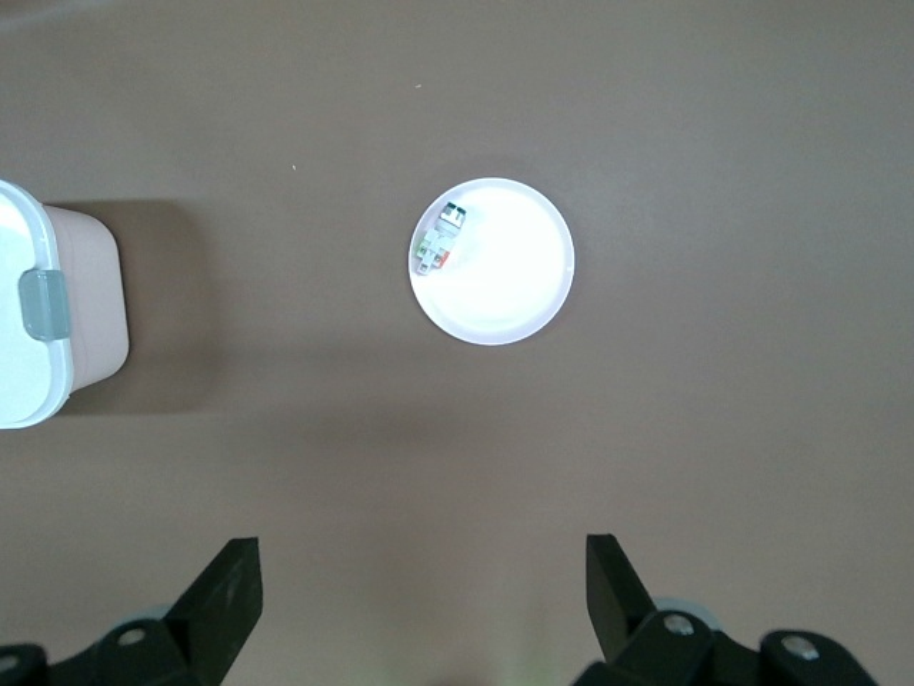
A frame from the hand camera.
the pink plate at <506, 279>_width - 187 millimeters
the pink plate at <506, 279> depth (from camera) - 635 millimeters
